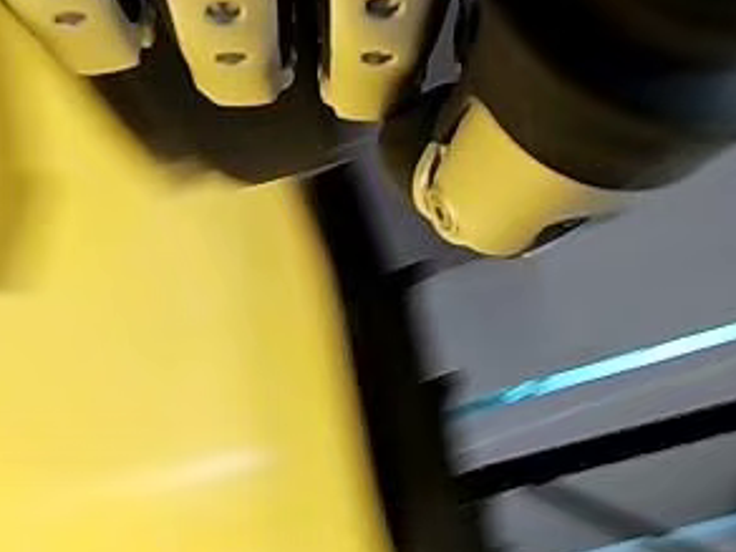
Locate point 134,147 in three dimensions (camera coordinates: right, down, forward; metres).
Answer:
(-0.049, -0.027, 0.152)

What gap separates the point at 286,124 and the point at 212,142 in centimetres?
1.5

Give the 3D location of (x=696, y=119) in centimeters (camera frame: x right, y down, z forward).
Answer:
(2.7, -1.3, 6.3)

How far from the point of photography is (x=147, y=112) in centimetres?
13.5

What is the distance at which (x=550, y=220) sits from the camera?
0.098 m

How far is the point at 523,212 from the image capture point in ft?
0.318

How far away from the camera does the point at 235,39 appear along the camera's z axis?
0.100 m

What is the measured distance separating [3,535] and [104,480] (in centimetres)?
2.3

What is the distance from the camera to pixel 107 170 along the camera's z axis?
0.136 m

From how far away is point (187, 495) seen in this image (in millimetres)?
135

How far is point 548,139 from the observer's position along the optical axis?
0.076 metres

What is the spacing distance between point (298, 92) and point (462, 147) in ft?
0.151

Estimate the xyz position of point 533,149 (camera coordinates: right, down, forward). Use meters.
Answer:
(0.017, -0.014, 0.080)

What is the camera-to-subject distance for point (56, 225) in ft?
0.378

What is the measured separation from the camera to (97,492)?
10.8 cm
